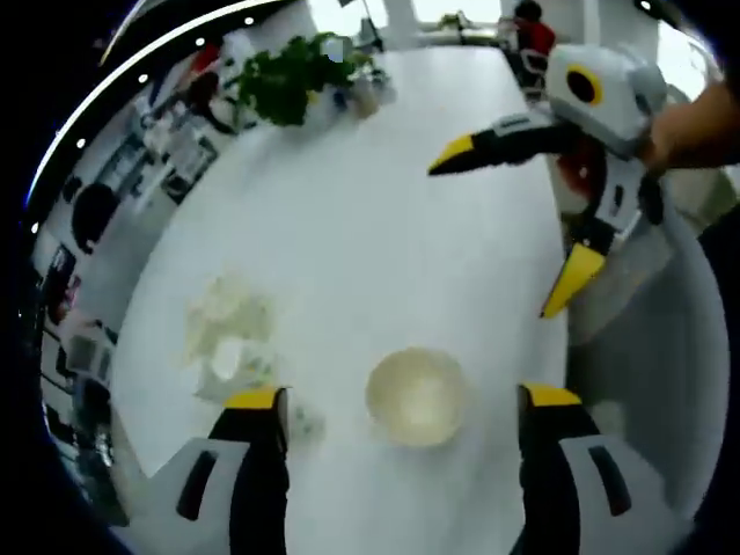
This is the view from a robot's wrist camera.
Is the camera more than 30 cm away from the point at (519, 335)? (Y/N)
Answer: N
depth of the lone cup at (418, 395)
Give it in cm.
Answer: Its depth is about 15.4 cm.
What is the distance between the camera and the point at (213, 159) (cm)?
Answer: Its depth is about 213.0 cm.
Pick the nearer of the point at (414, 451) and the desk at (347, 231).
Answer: The point at (414, 451), I think.
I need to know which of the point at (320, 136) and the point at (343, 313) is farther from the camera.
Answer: I'd go with the point at (320, 136).
